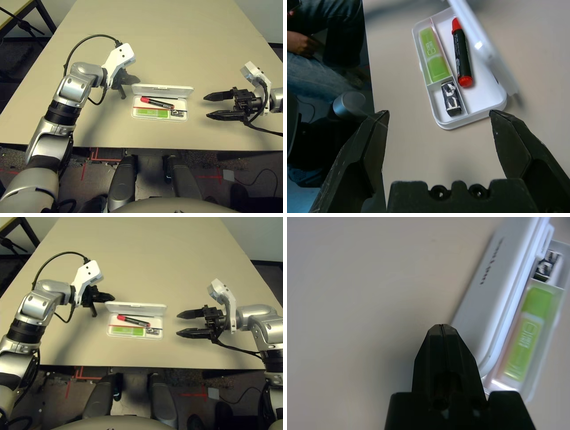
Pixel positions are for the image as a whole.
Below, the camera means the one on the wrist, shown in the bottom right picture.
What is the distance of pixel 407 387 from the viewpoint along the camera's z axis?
0.600 feet

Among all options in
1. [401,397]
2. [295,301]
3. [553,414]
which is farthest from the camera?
[295,301]

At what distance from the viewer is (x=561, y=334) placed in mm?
193

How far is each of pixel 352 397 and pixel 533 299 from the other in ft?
0.746

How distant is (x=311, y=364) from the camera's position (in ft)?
0.641

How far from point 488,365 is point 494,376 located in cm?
7.0

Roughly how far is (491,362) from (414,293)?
0.131 meters

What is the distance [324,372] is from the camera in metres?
0.192

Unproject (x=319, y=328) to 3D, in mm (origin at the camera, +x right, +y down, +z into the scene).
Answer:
(-131, 5, 209)

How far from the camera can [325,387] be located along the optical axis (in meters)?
0.186

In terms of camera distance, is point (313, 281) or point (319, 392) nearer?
point (319, 392)

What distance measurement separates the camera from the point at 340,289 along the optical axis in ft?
0.738

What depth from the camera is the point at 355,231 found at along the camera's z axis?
257 millimetres

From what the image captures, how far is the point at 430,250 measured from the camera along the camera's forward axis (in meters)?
0.238

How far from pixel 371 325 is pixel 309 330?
77mm

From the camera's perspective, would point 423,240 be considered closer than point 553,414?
No

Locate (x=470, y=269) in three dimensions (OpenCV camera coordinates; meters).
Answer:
(0.054, -0.070, 0.224)
